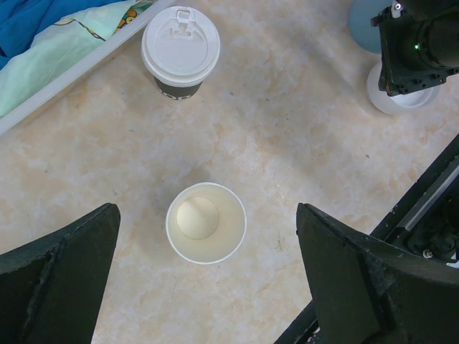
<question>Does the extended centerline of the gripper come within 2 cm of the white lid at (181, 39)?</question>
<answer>no</answer>
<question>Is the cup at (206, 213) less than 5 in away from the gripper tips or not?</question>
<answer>no</answer>
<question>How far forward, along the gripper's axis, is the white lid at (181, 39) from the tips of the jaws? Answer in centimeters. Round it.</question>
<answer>25 cm ahead.</answer>
